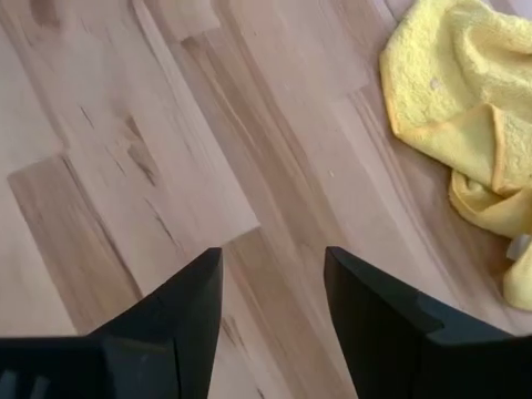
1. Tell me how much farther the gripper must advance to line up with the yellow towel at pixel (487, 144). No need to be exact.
About 0.16 m.
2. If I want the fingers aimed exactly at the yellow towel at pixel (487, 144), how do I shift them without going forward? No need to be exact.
0.17 m right, 0.00 m up.
